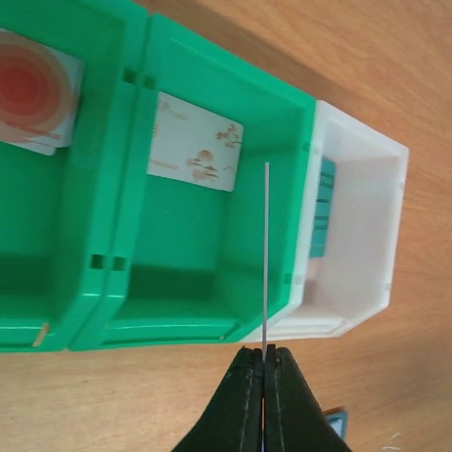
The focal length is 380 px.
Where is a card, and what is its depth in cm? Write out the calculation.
Position in the image: (198, 142)
Edge pixels: (187, 182), (203, 110)
Apparent span = sqrt((203 - 187)^2 + (182 - 110)^2) = 74 px
True span ≈ 5.5 cm
Distance from the camera = focal length * true span / apparent span = 380 * 5.5 / 74 = 28.2 cm
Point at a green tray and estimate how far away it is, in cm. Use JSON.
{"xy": [184, 284], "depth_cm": 29.1}
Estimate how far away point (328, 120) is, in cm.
27.0
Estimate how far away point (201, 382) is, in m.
0.309
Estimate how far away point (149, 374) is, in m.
0.281
